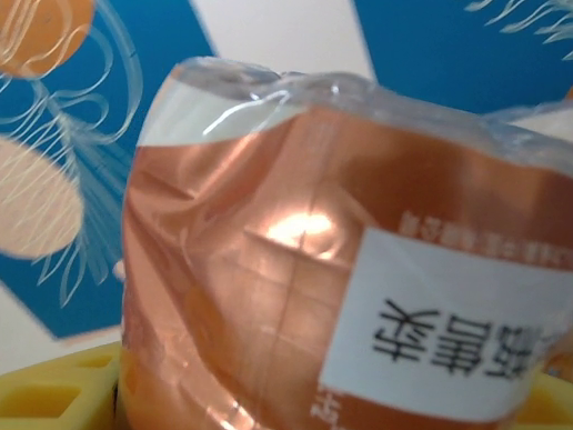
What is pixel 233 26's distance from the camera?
0.369 meters

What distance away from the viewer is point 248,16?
14.32 inches

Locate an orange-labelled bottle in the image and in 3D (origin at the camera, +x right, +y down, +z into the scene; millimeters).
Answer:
[347, 291], at (8, 10, 57)

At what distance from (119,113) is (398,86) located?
0.268 m

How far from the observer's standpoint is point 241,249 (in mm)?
60

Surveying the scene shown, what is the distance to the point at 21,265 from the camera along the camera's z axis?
55.1cm

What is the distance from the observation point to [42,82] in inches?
15.98

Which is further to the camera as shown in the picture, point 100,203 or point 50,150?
point 100,203

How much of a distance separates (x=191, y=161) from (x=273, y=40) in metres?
0.339

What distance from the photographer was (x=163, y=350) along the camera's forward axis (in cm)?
6.5

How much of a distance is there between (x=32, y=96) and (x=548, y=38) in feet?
1.547

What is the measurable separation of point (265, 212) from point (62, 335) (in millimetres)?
678

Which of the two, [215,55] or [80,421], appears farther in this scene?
[215,55]

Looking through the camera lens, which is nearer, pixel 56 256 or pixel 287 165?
pixel 287 165

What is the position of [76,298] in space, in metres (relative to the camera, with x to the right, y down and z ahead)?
(-0.286, 0.113, 0.580)

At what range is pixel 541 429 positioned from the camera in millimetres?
61

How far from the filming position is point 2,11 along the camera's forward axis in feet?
1.211

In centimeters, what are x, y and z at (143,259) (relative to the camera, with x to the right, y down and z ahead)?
(-2.2, 0.7, 6.7)
